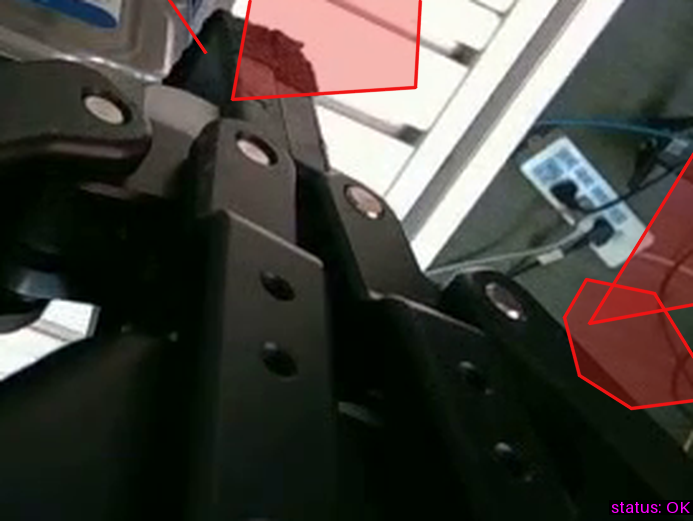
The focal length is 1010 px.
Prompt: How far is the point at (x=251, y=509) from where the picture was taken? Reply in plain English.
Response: Roughly 7 cm.

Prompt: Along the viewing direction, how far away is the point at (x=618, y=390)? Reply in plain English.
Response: Roughly 13 cm from the viewpoint.

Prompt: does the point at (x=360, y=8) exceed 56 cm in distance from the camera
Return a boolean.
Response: false

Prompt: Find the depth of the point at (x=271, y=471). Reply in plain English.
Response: Approximately 8 cm.

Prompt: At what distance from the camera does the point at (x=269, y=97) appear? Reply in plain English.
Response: It's 15 cm away.

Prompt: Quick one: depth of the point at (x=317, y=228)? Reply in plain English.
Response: It's roughly 13 cm from the lens.

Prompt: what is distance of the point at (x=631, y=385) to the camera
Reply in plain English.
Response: I'd estimate 170 cm.

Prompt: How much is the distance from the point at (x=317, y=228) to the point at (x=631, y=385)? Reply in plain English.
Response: About 165 cm apart.

